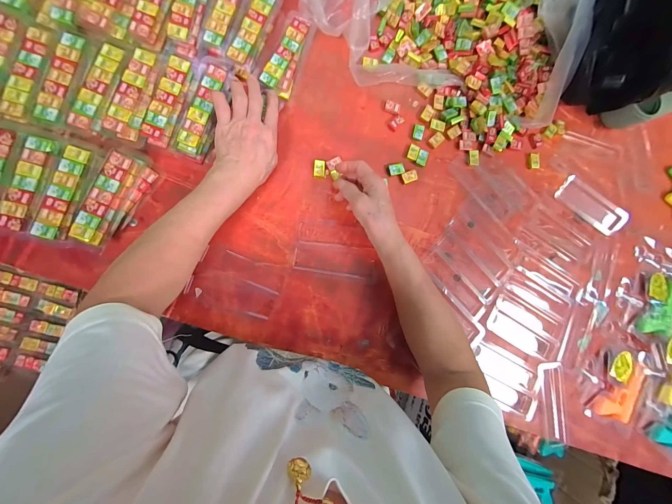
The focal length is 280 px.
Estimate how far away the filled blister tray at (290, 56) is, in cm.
44.0
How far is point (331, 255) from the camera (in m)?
0.439
